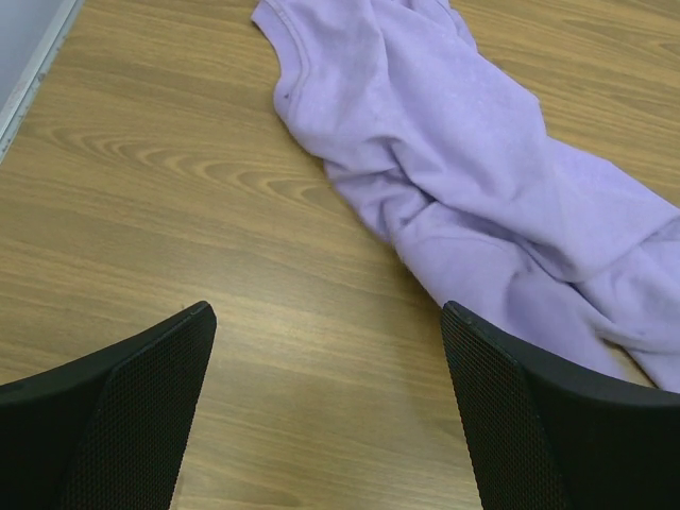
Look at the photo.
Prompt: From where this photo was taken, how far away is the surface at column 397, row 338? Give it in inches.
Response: 12 in.

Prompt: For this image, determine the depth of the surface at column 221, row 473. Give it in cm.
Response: Its depth is about 27 cm.

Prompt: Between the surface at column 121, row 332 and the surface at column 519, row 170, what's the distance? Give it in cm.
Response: Somewhere around 30 cm.

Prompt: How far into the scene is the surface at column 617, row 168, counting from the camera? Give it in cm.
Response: The camera is 34 cm from the surface at column 617, row 168.

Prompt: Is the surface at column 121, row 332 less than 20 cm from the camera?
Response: no

